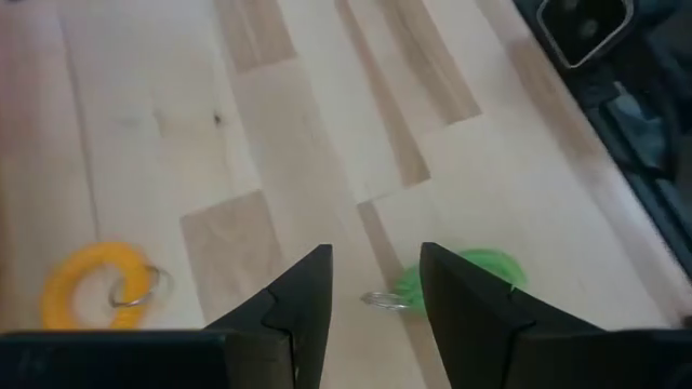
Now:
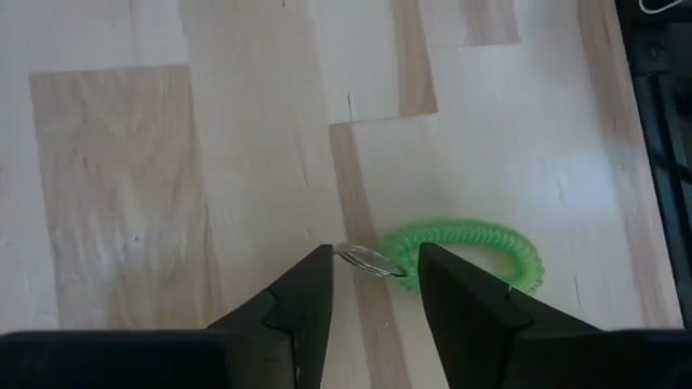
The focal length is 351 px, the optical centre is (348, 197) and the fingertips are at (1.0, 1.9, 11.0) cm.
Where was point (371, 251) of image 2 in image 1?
[389, 294]
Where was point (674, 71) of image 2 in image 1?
[615, 98]
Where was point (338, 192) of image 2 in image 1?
[373, 250]
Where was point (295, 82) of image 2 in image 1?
[328, 183]
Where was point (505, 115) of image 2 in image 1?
[484, 167]
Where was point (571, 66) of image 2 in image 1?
[528, 117]
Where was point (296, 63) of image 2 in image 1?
[327, 170]
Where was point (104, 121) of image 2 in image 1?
[221, 236]
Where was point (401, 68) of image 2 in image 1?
[398, 155]
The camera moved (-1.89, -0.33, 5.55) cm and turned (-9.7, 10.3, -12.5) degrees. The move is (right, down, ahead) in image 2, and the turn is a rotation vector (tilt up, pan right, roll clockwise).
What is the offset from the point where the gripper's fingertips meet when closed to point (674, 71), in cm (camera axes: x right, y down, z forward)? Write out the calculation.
In image 1: (615, 98)
Lens distortion: small
With the camera's turn undone = (615, 98) rotated by (9.7, -10.3, 12.5) degrees = (556, 97)
Shift in x = 556 − 674 = -118 px
Pixels from centre = 556 − 348 = 208 px
Depth = (focal length × move right − pixels from centre × move ahead) ÷ shift = (351 × (-1.89) − 208 × 5.55) ÷ (-118) = (-663.39 − 1154.4) ÷ (-118) = -1817.79 ÷ (-118) = 15.4 cm
Right of the camera ≈ 14.5 cm
Down from the camera ≈ -5.6 cm
From the fingertips = (right, down, depth) − fingertips = (14.5, -5.6, 15.4) − (1.0, 1.9, 11.0) = (13.5, -7.5, 4.4) cm
Would closing now pinch that exact spot? no
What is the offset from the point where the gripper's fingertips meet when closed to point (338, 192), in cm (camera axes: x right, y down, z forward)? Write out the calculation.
In image 1: (373, 250)
Lens distortion: small
With the camera's turn undone = (373, 250) rotated by (9.7, -10.3, 12.5) degrees = (305, 188)
Shift in x = 305 − 338 = -33 px
Pixels from centre = 305 − 348 = -43 px
Depth = (focal length × move right − pixels from centre × move ahead) ÷ shift = (351 × (-1.89) − (-43) × 5.55) ÷ (-33) = (-663.39 − (-238.65)) ÷ (-33) = -424.74 ÷ (-33) = 12.9 cm
Right of the camera = (x − centre x) × depth ÷ focal length = (338 − 348) × 12.9 ÷ 351 = -0.4 cm
Down from the camera = (y − centre y) × depth ÷ focal length = (192 − 197) × 12.9 ÷ 351 = -0.2 cm
From the fingertips = (right, down, depth) − fingertips = (-0.4, -0.2, 12.9) − (1.0, 1.9, 11.0) = (-1.4, -2.1, 1.9) cm
Would closing now pinch that exact spot? no
